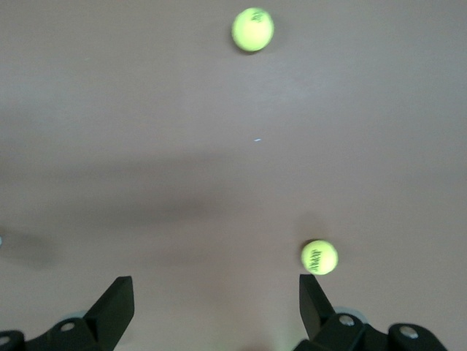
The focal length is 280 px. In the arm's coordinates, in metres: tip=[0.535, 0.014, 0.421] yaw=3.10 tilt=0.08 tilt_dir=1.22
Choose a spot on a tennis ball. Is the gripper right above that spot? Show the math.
Tennis ball: at (253, 25)
Where the gripper would land: (233, 165)
Gap right in the picture: about 0.040 m
Gap up in the picture: about 0.246 m
Picture right, in the arm's axes = (cos(yaw), sin(yaw)) = (cos(3.10), sin(3.10)) = (-0.999, 0.042)
Picture up, in the arm's axes = (-sin(yaw), cos(yaw)) = (-0.042, -0.999)
Move = gap right * picture right + gap up * picture up = 0.040 * (-0.999, 0.042) + 0.246 * (-0.042, -0.999) = (-0.050, -0.244) m
New position = tip + move = (0.535, 0.014) + (-0.050, -0.244) = (0.485, -0.230) m
Length of the move = sqrt((-0.050)^2 + (-0.244)^2) = 0.249 m
Lined up (within 0.02 m)? 0.249 >= 0.02, so no
